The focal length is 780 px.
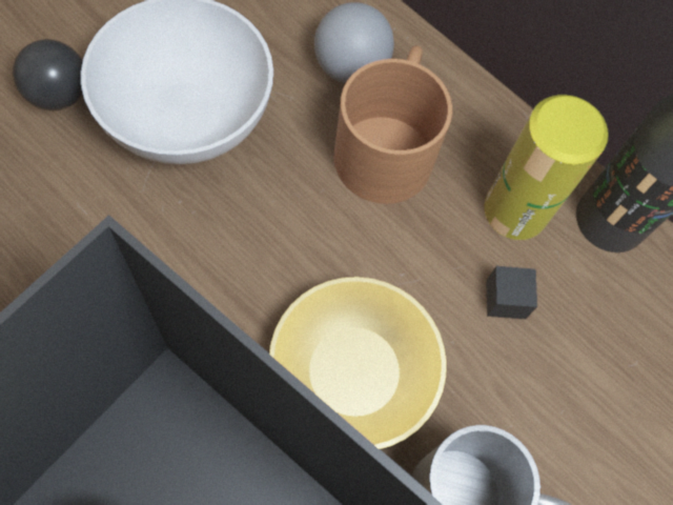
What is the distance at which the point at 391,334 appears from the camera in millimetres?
588

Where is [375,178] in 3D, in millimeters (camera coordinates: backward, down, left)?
(-602, -57, -30)

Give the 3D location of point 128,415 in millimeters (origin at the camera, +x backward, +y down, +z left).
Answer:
(-557, 116, 148)

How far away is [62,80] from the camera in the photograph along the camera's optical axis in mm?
611

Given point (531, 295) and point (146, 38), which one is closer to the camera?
point (531, 295)

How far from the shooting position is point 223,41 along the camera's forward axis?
0.653m

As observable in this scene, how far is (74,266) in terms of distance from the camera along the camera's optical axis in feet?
1.235

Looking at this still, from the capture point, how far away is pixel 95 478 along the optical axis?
539 millimetres

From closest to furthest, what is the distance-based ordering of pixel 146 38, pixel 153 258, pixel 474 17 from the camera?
1. pixel 153 258
2. pixel 146 38
3. pixel 474 17

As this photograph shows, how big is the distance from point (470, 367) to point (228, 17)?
337 mm

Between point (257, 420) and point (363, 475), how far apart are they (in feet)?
0.481

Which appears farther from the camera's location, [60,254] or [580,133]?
[60,254]

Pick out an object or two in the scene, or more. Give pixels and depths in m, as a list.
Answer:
- mug [393, 122]: 0.664 m
- ball [48, 75]: 0.605 m
- bowl [365, 355]: 0.585 m
- can [545, 165]: 0.525 m

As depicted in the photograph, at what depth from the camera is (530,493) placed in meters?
0.478

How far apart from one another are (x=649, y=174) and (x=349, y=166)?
21.7 cm

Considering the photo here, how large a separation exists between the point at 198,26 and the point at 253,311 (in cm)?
24.4

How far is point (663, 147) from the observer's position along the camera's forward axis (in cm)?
51.0

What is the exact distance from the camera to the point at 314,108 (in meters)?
0.669
